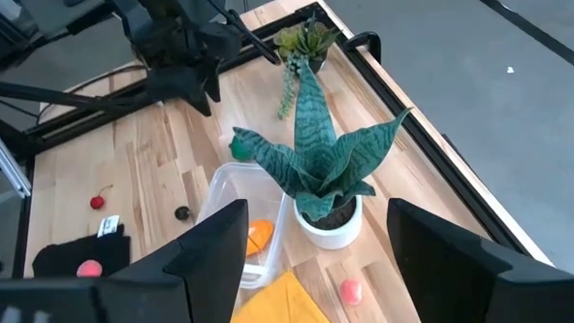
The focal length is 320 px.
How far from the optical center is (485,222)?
1.444 feet

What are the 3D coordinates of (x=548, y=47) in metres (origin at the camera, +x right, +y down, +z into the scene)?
(1.391, -0.609, 1.623)

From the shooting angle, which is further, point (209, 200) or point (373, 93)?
point (373, 93)

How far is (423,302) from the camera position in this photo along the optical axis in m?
0.083

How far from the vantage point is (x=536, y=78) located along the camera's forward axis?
1543mm

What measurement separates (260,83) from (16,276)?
0.574 meters

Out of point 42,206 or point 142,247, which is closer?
point 142,247

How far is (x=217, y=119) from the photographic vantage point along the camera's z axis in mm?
656

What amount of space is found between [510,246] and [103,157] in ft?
2.444

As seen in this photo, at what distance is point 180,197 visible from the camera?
0.577 m

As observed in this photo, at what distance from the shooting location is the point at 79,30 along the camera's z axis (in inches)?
36.37

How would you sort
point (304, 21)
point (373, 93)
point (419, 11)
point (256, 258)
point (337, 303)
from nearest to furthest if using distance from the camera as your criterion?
point (337, 303) → point (256, 258) → point (373, 93) → point (304, 21) → point (419, 11)

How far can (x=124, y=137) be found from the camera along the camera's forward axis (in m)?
0.685

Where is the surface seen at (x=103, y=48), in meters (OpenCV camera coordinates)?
(-1.460, -0.902, 2.490)

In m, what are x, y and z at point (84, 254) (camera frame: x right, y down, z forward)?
(-0.342, 0.157, 0.534)

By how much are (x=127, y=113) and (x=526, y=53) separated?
1.933 meters

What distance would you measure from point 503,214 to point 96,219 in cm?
68.1

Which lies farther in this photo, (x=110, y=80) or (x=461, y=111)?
(x=461, y=111)

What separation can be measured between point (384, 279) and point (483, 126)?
4.417 ft

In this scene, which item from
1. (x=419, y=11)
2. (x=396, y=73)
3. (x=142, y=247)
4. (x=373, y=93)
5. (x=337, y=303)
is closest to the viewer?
(x=337, y=303)

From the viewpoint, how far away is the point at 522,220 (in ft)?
4.045

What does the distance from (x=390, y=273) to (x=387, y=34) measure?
1.804 metres

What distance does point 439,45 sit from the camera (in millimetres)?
1783
